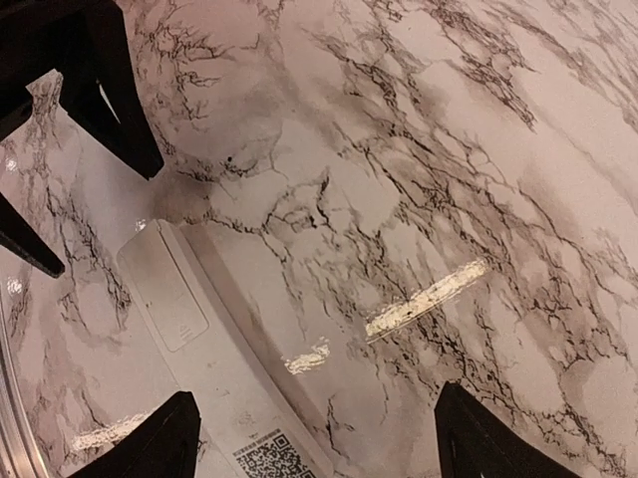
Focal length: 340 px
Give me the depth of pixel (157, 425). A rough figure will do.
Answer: Roughly 69 millimetres
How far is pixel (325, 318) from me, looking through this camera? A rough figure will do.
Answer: Roughly 159 millimetres
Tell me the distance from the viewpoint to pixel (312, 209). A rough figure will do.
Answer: Roughly 175 millimetres
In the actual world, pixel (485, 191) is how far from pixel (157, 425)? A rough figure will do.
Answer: Roughly 179 millimetres
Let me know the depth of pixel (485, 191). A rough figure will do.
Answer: Roughly 168 millimetres
